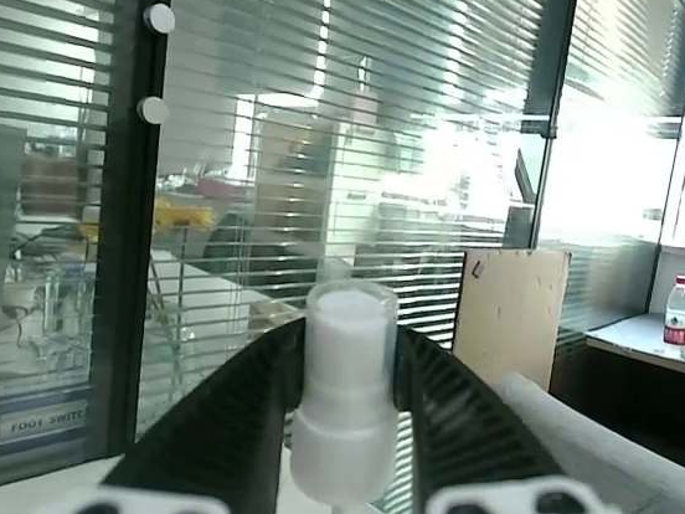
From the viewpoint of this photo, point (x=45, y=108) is 0.58 meters away.
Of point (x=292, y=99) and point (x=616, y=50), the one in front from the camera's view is point (x=292, y=99).
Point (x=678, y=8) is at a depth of 1.60 meters.
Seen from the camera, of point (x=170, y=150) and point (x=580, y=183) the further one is point (x=580, y=183).
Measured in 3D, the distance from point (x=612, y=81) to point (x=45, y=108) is 1.32 meters.
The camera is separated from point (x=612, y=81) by 1.41 meters.
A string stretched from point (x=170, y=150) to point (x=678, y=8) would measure 1.61 meters.
